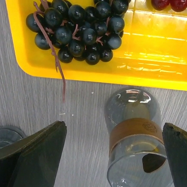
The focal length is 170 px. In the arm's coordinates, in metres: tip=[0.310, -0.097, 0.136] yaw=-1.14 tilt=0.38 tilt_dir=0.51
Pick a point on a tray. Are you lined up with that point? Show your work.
Tray: pixel (182, 82)
Going straight down, the gripper lands at: (117, 78)
Error right in the image ≈ 0.077 m
Error up in the image ≈ 0.016 m (as if seen from straight overhead; perspective puts the point's pixel below the landing spot)
Image right, in the arm's axes = (cos(yaw), sin(yaw)) = (cos(-1.14), sin(-1.14)) = (0.418, -0.909)
Image up, in the arm's axes = (-sin(yaw), cos(yaw)) = (0.909, 0.418)
Move = error right × image right + error up × image up = 0.077 × (0.418, -0.909) + 0.016 × (0.909, 0.418) = (0.047, -0.063) m
Target = tip + move = (0.310, -0.097) + (0.047, -0.063) = (0.357, -0.160) m
Distance to move = √(0.047² + (-0.063)²) = 0.079 m
Lined up (within 0.02 m)? 0.079 ≥ 0.02, so no
